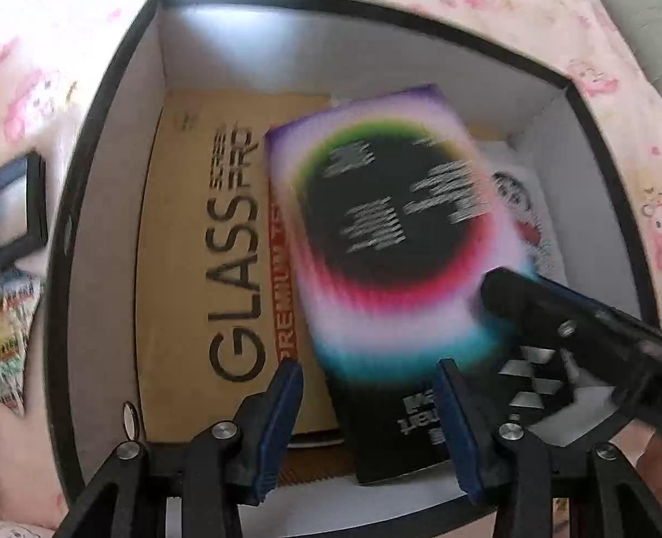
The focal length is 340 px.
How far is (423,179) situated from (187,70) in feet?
0.506

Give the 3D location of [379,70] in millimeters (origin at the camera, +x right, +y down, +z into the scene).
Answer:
(28, -127, 188)

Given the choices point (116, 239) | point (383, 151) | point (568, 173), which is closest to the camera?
point (116, 239)

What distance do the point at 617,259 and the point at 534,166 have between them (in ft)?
0.349

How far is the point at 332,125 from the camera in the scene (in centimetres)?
16.8

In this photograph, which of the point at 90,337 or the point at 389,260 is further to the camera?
the point at 389,260

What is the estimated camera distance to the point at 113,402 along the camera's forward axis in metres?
0.105

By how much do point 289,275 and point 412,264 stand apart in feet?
0.199

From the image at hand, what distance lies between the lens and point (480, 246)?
14.0cm

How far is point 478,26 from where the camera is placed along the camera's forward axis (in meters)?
0.302

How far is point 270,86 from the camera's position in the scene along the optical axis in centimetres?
19.3

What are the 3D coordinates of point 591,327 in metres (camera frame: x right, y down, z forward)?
(0.088, 0.019, 0.089)

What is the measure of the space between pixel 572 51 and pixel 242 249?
0.462 metres

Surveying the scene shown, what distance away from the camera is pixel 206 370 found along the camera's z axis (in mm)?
144

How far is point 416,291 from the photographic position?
13.8 cm

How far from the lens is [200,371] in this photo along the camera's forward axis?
5.64 inches

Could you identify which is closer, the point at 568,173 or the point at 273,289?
the point at 273,289

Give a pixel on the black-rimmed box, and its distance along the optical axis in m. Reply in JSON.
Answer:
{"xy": [108, 103], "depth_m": 0.097}
